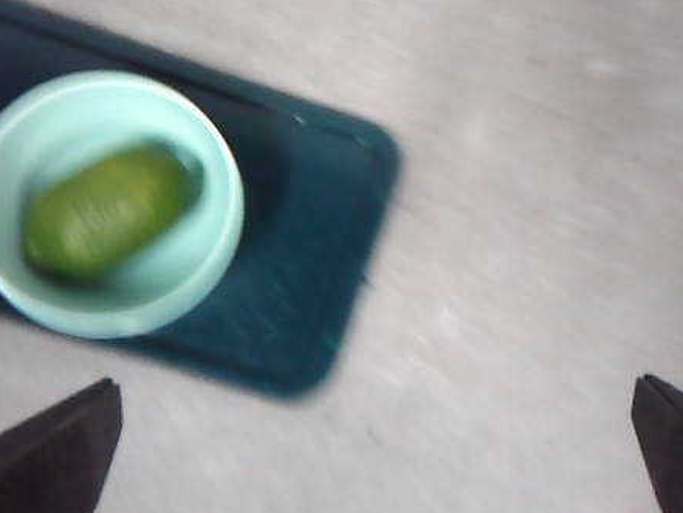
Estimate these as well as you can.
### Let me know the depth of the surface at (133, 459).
37.5 centimetres

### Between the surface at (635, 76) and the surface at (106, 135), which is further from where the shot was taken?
the surface at (635, 76)

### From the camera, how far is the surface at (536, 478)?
38.9 centimetres

